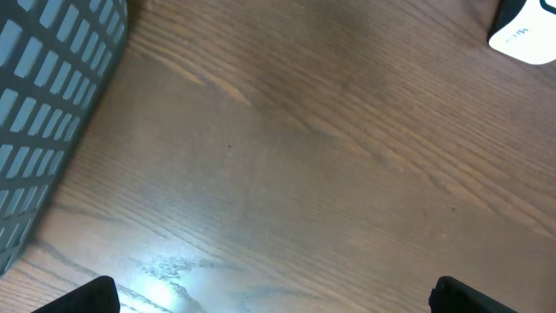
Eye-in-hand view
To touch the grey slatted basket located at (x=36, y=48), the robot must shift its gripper 16 cm left, 6 cm up and 16 cm forward.
